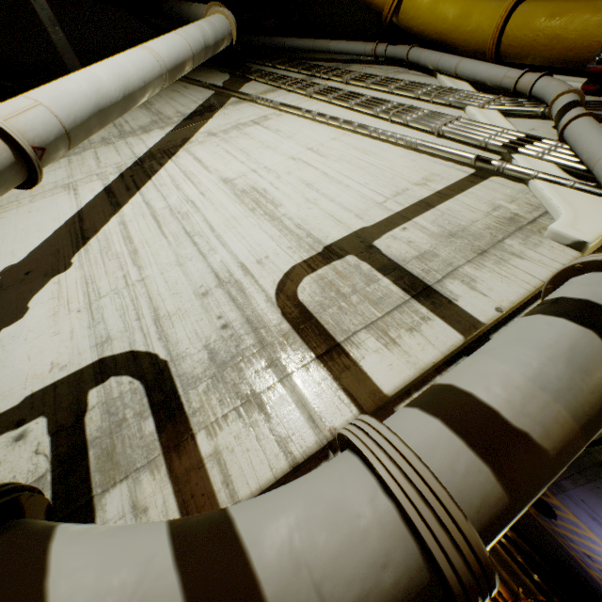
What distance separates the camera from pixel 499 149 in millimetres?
3324

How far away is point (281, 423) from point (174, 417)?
2.18 ft

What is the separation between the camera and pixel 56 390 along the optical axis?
2059 mm

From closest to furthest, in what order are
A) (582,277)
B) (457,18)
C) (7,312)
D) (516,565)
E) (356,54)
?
(582,277) < (7,312) < (457,18) < (356,54) < (516,565)

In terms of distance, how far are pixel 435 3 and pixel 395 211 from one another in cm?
500

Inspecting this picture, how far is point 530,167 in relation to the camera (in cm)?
298

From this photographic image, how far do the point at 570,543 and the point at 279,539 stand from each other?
14.1m

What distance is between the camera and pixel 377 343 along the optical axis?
1981 mm

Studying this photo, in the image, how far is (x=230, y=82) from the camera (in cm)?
757

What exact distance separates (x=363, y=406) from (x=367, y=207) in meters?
2.08

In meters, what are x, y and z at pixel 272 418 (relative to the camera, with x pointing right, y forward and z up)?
(-0.17, 1.74, -0.68)

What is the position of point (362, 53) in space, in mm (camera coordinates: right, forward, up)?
(1365, 6668, 5491)

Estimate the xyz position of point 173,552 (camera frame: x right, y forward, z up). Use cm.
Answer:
(-38, 89, -74)

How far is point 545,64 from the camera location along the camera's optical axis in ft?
15.2

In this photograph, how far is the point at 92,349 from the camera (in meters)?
2.27

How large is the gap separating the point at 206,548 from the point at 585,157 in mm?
3920

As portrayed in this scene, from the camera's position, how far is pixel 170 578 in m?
0.83

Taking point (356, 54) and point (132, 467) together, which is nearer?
point (132, 467)

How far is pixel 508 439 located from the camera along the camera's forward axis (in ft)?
3.29

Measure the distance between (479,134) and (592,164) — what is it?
1296 millimetres

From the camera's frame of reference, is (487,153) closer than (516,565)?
Yes

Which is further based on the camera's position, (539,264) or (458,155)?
(458,155)

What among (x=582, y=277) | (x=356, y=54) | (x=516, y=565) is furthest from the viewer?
(x=516, y=565)
